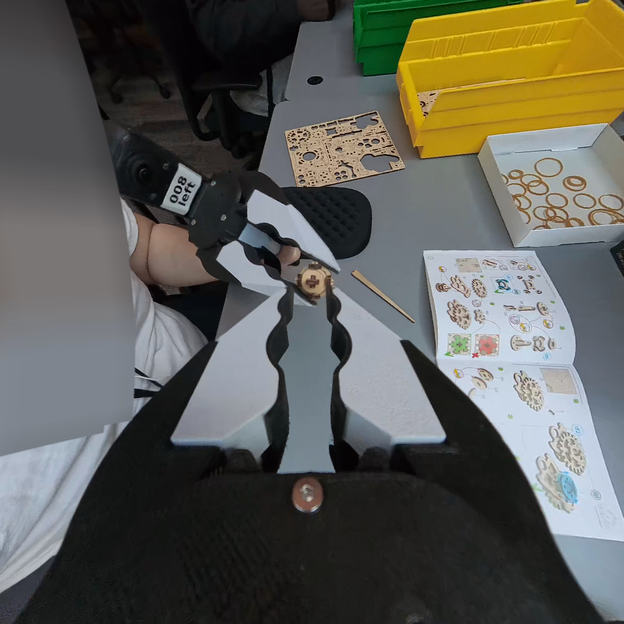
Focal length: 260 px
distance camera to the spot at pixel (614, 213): 35.5 centimeters
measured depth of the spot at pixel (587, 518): 23.2 centimeters
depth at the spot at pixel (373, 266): 36.2 centimeters
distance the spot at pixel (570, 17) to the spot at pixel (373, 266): 53.1 centimeters
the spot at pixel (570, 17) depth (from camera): 42.1 centimeters
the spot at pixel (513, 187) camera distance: 39.2 centimeters
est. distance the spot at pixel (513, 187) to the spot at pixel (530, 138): 8.2 centimeters
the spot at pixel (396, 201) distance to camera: 40.6 centimeters
